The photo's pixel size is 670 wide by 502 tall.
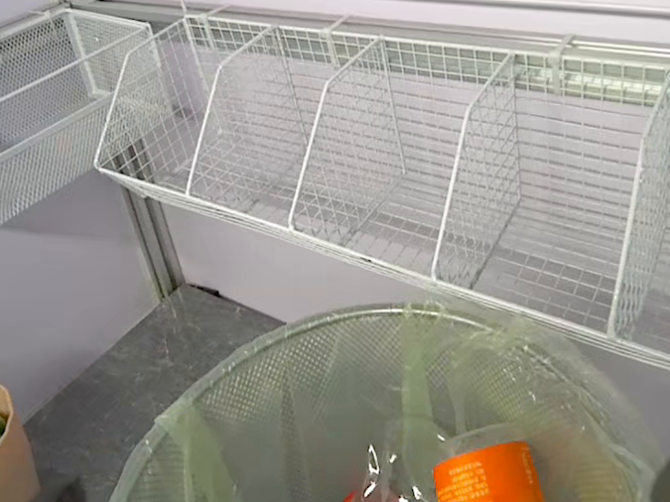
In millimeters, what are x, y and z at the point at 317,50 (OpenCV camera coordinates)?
(-14, -166, 568)

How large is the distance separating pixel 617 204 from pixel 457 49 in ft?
0.549

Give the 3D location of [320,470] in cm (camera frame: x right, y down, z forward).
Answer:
(-0.8, 13.4, 47.9)

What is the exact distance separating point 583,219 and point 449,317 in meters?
0.183

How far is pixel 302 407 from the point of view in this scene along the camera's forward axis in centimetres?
45.6

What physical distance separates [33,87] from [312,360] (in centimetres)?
48.3

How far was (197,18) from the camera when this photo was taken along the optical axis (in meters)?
0.631

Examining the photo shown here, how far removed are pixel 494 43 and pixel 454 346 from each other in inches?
8.17

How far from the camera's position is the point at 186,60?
703mm

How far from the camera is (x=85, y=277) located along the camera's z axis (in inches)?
35.15

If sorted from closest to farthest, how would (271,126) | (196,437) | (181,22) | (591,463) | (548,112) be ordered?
(591,463) < (196,437) < (548,112) < (181,22) < (271,126)

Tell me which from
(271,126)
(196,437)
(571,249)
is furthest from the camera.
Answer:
(271,126)

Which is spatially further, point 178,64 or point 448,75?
point 178,64

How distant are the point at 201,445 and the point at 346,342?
0.104m

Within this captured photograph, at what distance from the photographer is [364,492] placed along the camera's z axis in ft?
1.559

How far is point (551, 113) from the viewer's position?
49.5cm

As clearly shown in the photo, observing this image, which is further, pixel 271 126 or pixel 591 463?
pixel 271 126

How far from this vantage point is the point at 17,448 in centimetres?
66.9

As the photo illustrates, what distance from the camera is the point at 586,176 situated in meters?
0.508

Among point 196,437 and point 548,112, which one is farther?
point 548,112

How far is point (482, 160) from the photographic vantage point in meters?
0.557

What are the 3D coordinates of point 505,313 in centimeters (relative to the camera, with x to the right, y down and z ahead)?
(10.3, 3.2, 40.3)

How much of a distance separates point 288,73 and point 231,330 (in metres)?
0.369
